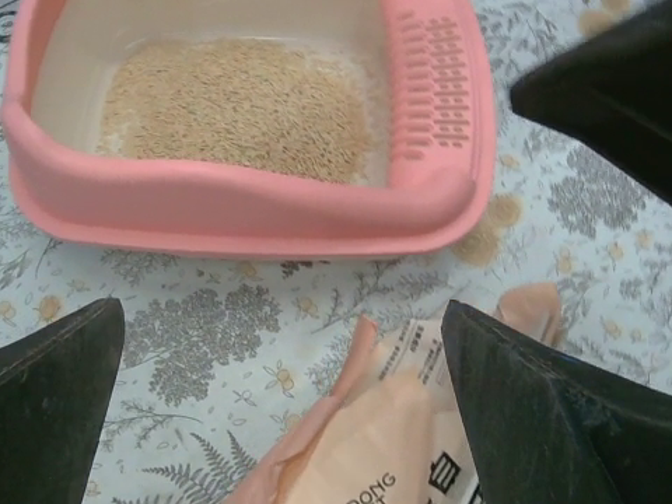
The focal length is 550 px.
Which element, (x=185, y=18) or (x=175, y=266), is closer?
(x=175, y=266)

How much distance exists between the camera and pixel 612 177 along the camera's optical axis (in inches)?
20.19

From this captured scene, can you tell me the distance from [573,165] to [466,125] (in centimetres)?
15.7

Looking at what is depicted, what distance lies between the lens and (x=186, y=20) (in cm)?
52.2

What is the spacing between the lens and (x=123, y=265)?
0.453m

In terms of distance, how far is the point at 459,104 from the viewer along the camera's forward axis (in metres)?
0.419

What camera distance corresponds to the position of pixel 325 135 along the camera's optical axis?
490 millimetres

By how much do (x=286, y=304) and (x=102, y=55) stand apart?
29.4 cm

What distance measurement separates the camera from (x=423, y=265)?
1.544 ft

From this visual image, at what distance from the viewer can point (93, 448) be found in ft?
0.414

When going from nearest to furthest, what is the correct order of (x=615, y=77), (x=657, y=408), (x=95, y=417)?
1. (x=657, y=408)
2. (x=95, y=417)
3. (x=615, y=77)

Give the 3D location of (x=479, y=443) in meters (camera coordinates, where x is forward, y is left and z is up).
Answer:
(0.128, -0.033, -0.044)

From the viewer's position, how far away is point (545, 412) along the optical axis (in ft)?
0.315

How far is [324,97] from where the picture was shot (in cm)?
51.0

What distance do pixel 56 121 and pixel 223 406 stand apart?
0.282 meters

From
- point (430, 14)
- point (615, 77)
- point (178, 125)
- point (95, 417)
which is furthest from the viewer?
point (178, 125)

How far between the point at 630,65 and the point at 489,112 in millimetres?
291

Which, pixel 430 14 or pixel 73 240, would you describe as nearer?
pixel 73 240

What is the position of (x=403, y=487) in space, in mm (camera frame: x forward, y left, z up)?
(291, -35, -124)

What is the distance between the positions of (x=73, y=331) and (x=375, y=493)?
0.221 meters

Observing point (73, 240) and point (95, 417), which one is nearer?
point (95, 417)

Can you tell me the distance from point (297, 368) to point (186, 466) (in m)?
0.110

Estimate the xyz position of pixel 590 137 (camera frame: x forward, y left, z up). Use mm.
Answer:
(176, -79, 35)
